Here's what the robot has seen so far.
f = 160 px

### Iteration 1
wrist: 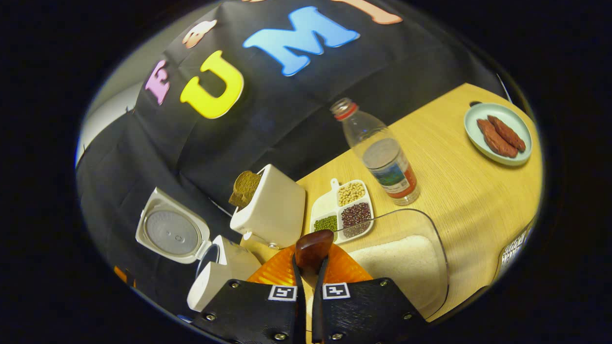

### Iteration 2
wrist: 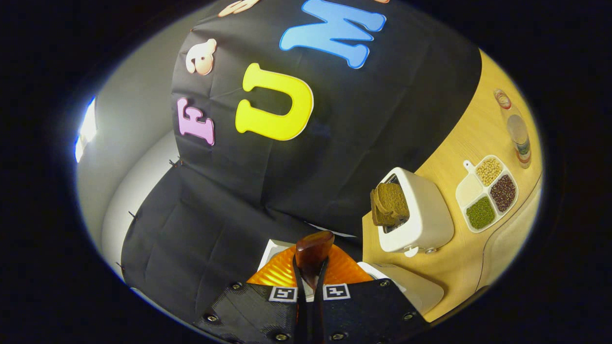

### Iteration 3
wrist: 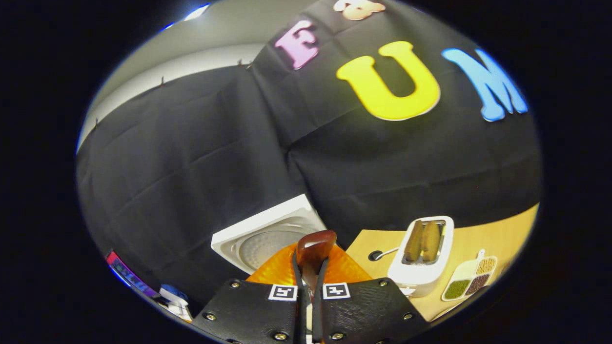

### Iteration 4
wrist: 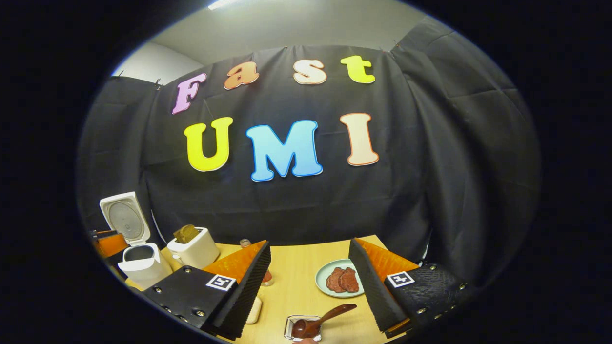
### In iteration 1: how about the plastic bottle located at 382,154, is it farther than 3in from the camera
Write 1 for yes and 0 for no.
1

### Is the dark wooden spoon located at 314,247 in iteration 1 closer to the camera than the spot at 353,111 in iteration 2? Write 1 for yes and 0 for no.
1

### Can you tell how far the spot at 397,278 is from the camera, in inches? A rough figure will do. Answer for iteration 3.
8in

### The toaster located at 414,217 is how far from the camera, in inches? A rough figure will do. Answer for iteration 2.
9in

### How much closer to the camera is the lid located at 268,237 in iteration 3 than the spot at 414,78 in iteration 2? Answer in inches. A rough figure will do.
2in

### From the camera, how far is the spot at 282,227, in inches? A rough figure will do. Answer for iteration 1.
13in

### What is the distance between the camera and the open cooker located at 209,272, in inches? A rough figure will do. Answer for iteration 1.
7in

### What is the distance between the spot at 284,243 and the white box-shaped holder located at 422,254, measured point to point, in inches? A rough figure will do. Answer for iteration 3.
11in

